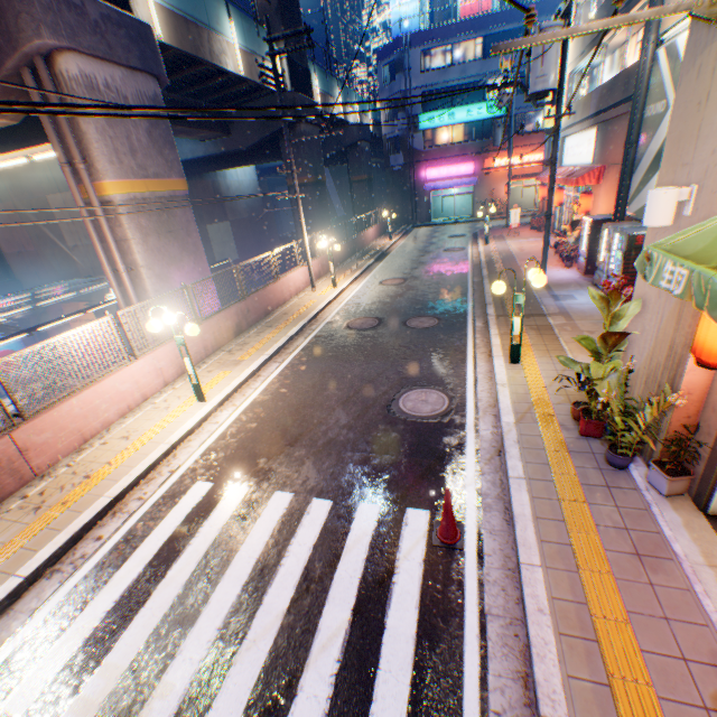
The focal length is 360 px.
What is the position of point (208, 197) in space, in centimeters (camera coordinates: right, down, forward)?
(-1128, -1213, 2705)

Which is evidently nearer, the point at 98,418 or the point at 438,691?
the point at 438,691

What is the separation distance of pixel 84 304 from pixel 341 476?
1026 inches

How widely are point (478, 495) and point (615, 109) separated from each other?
51.8 ft

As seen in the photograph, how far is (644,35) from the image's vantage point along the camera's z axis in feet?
34.2

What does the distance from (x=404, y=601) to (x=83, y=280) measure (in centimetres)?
2637

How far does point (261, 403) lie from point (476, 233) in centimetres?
2471

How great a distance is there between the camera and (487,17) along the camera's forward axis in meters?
29.7

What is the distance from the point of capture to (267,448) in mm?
6984

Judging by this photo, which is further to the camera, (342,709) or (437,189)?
(437,189)

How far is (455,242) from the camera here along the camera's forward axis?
84.9 feet

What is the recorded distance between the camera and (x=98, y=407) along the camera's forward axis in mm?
7695

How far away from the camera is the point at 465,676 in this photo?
3.45 m

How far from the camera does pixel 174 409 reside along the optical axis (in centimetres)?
838

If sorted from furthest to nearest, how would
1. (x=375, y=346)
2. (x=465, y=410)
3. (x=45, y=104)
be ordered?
(x=375, y=346) → (x=465, y=410) → (x=45, y=104)

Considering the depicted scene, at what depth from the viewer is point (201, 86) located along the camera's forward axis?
16.5 m

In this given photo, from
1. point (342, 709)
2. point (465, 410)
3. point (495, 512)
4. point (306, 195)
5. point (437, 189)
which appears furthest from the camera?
point (437, 189)

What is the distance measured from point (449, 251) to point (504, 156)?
18020 millimetres

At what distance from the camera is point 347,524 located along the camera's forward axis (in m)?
5.17

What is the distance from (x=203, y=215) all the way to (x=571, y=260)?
24276mm

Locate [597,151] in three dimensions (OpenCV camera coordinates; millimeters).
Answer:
(10612, -9171, 15906)

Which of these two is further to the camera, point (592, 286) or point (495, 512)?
point (592, 286)

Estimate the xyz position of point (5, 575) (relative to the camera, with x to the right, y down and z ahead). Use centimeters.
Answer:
(-478, 293, 485)
